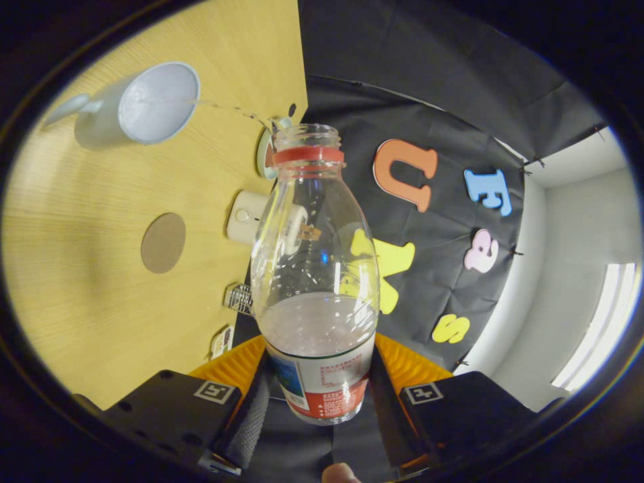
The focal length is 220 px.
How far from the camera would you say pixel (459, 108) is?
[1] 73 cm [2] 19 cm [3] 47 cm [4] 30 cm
1
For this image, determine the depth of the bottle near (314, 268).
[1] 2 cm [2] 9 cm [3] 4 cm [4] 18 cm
2
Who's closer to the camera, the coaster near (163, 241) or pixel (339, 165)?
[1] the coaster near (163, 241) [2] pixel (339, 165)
2
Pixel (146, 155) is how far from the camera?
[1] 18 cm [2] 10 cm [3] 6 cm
1
